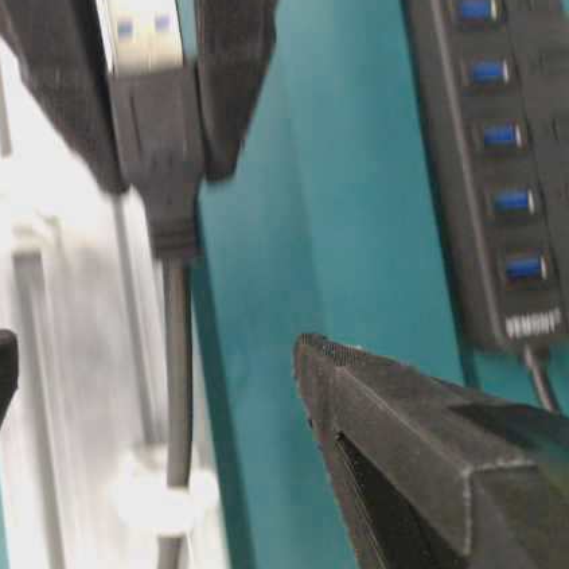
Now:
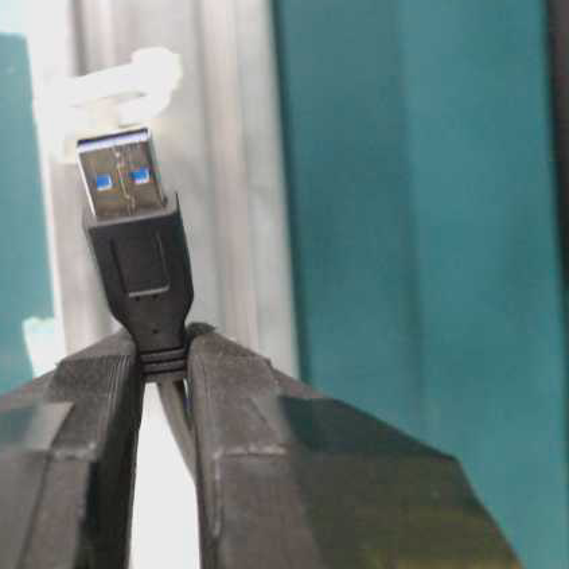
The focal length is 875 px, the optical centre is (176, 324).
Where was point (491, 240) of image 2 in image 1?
[387, 307]
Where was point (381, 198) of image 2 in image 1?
[283, 277]
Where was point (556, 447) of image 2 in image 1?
hidden
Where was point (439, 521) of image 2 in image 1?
on the gripper
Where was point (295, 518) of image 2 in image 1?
on the gripper
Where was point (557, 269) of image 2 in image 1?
[450, 330]
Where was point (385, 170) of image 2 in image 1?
[284, 253]
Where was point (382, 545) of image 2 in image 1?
on the gripper
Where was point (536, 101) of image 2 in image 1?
[412, 186]
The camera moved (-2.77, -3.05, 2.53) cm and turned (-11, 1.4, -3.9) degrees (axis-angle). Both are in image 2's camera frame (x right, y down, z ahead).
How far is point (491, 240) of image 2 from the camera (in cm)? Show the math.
In image 1: (387, 307)
Lens distortion: small
With the camera's turn undone = (387, 307) rotated by (11, -1.4, 3.9) degrees = (375, 151)
Disparity in x = 375 - 491 = -116 px
Pixels from centre = 375 - 176 = 199 px
Depth = (focal length * move right - pixels from centre * move ahead) / disparity = (875 * (-2.77) - 199 * 2.53) / (-116) = (-2423.75 - 503.47) / (-116) = -2927.22 / (-116) = 25.2 cm
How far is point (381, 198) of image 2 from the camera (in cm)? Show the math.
In image 1: (283, 277)
Lens distortion: small
With the camera's turn undone = (283, 277) rotated by (11, -1.4, 3.9) degrees = (273, 112)
Disparity in x = 273 - 381 = -108 px
Pixels from centre = 273 - 176 = 97 px
Depth = (focal length * move right - pixels from centre * move ahead) / disparity = (875 * (-2.77) - 97 * 2.53) / (-108) = (-2423.75 - 245.41) / (-108) = -2669.16 / (-108) = 24.7 cm
